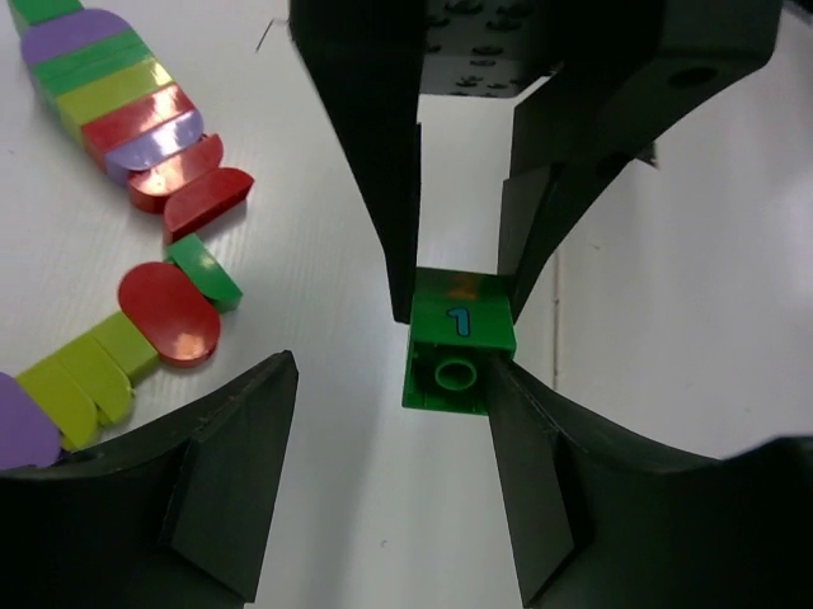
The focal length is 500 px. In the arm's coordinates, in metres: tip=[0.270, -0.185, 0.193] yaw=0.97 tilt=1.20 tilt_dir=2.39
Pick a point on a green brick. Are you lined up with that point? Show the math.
Green brick: at (447, 357)
Spot straight below the gripper: (296, 417)
Error right in the picture ≈ 0.017 m
Error up in the picture ≈ 0.003 m
Picture right, in the arm's axes = (cos(yaw), sin(yaw)) = (cos(0.97), sin(0.97)) = (0.565, 0.825)
Picture up, in the arm's axes = (-sin(yaw), cos(yaw)) = (-0.825, 0.565)
Move = error right * picture right + error up * picture up = 0.017 * (0.565, 0.825) + 0.003 * (-0.825, 0.565) = (0.007, 0.016) m
Target = tip + move = (0.270, -0.185) + (0.007, 0.016) = (0.277, -0.169) m
Length of the move = sqrt(0.007^2 + 0.016^2) = 0.017 m
Lined up (within 0.02 m)? 0.017 < 0.02, so yes
